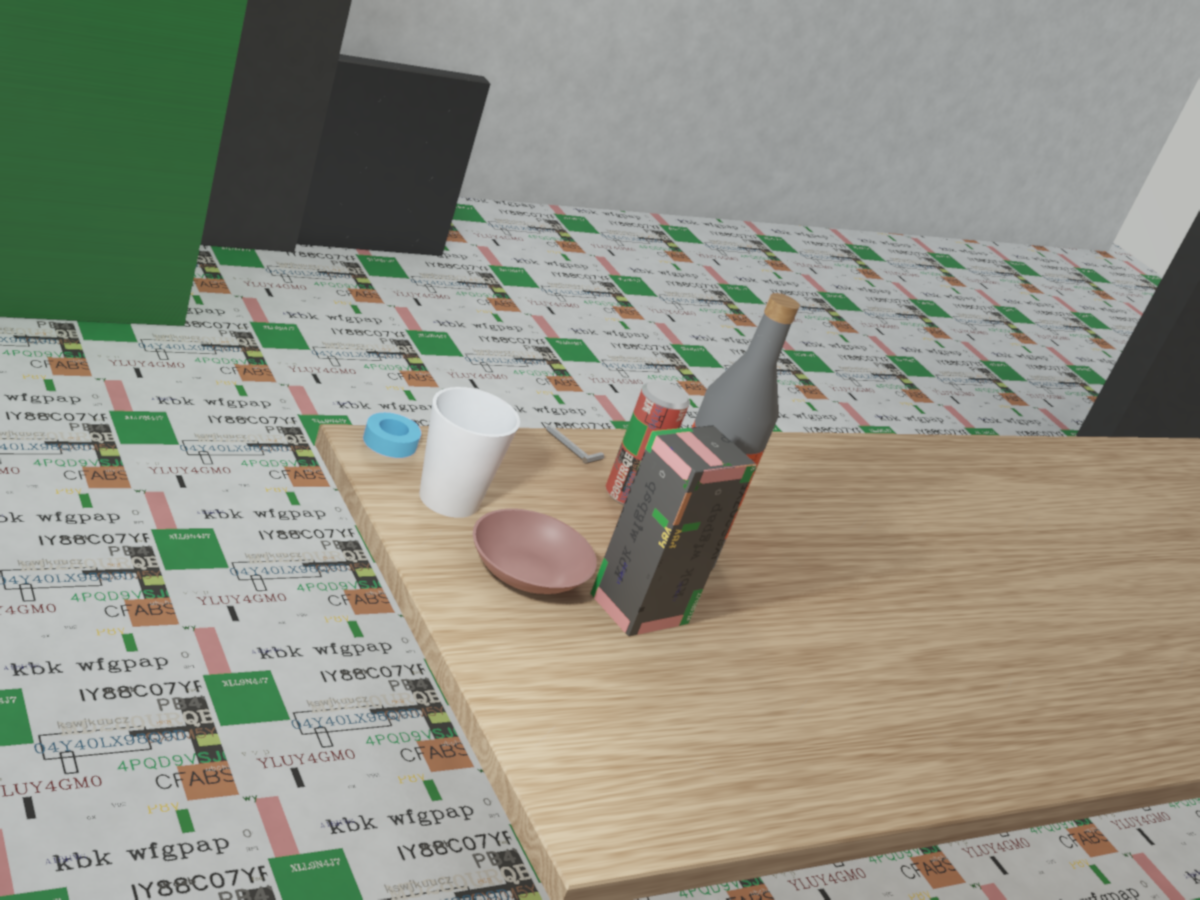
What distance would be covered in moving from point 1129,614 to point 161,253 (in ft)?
7.436

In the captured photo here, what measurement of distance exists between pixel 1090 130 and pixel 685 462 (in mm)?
4970

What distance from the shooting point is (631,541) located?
4.536 ft

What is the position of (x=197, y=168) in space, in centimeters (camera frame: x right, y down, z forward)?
(-85.8, -60.0, 316.9)

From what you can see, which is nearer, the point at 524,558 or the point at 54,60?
the point at 524,558

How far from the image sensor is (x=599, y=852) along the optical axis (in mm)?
1150

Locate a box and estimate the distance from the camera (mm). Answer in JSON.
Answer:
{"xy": [671, 528], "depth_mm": 1337}

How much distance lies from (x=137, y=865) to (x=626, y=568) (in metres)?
1.074

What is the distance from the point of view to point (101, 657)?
7.896ft

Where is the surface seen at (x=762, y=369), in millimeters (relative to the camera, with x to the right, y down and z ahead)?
(156, -77, 1428)

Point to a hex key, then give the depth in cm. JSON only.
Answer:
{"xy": [573, 447], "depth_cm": 165.7}

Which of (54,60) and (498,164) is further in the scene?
(498,164)

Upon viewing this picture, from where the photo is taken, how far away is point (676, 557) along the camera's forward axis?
1.367m

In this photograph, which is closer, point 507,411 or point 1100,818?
point 507,411

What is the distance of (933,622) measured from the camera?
1.591 m

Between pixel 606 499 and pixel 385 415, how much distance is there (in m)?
0.251

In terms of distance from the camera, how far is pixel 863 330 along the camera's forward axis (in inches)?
182.88

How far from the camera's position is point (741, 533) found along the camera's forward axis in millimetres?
1624

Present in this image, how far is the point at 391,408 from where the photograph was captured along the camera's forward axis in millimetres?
3355
